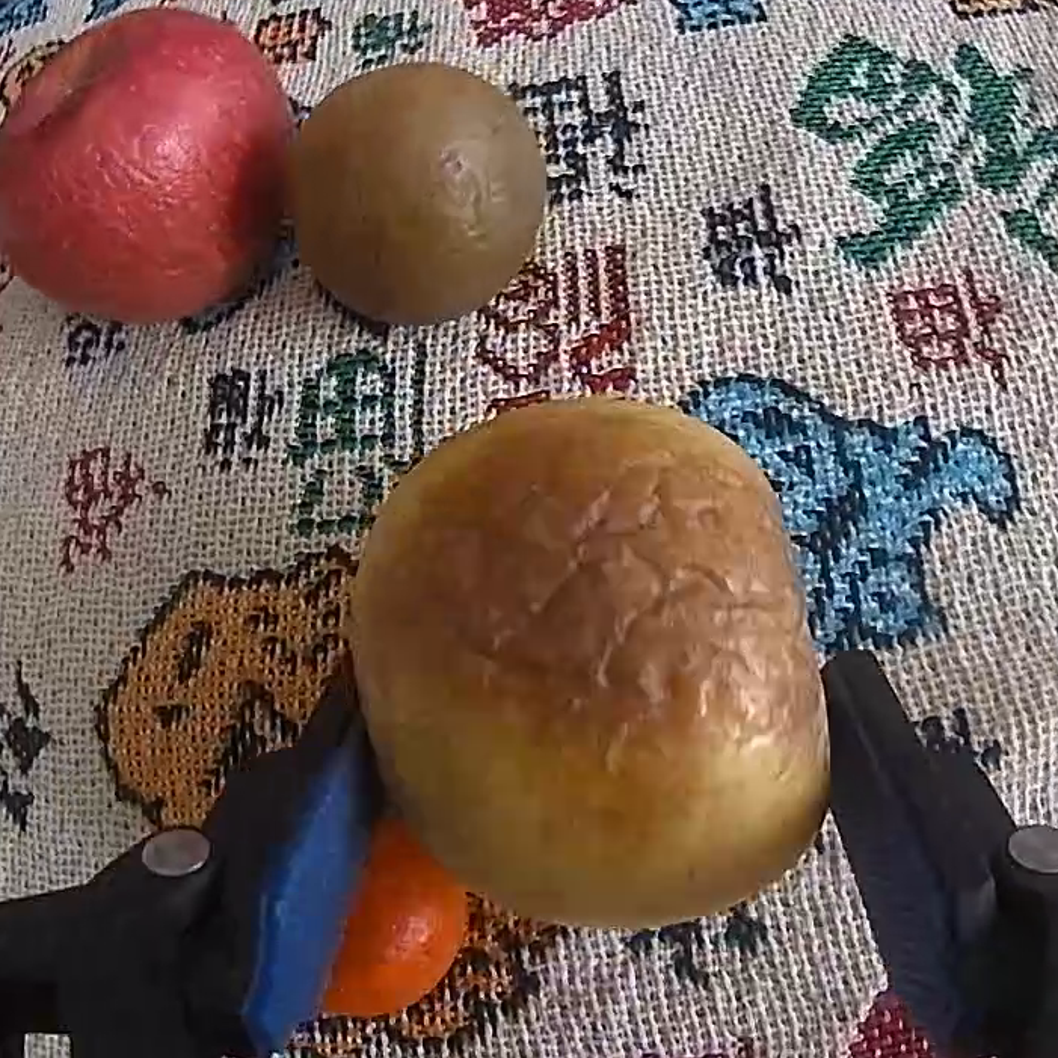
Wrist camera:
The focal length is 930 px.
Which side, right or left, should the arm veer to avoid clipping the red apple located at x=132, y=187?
right
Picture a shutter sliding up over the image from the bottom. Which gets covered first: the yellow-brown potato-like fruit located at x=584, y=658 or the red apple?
the yellow-brown potato-like fruit
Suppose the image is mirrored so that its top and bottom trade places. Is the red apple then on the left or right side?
left
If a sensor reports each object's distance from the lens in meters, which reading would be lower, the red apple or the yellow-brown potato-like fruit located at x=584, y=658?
the yellow-brown potato-like fruit
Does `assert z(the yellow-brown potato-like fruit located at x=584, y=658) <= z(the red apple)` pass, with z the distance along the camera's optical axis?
yes
